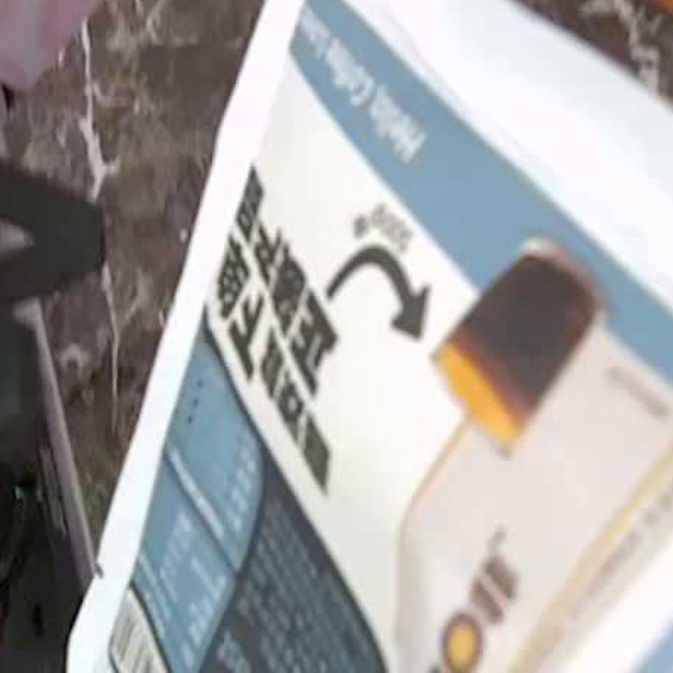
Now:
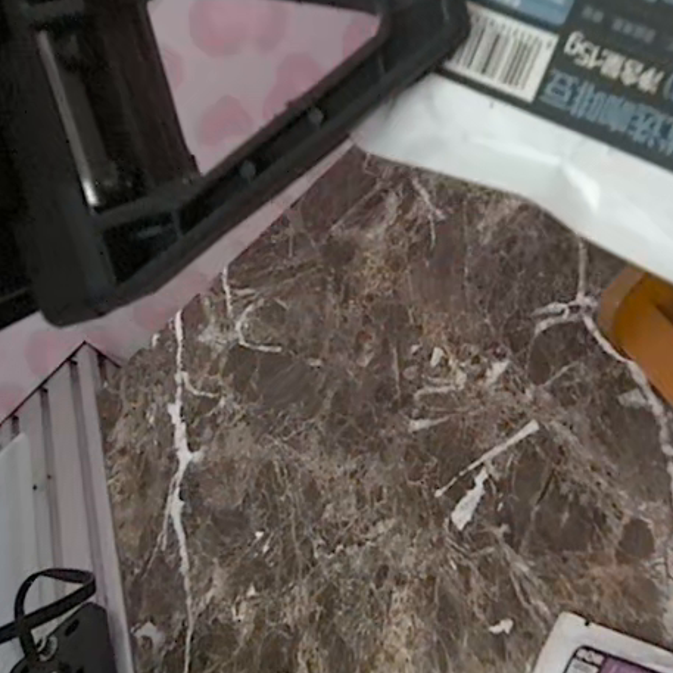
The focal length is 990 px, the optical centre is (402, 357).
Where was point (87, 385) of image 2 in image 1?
out of view
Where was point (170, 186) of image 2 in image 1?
moved
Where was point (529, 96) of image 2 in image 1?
moved
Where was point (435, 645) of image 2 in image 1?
hidden
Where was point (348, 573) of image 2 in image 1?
hidden
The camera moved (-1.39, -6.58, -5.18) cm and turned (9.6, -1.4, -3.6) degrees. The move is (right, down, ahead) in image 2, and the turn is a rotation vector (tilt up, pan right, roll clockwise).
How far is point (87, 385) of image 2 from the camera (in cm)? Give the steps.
Same point in image 1: out of view, so can't triangulate
Estimated depth ~ 67.6 cm
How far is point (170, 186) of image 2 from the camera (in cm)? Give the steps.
Same point in image 1: it moved, so can't triangulate
Estimated depth ~ 17.0 cm
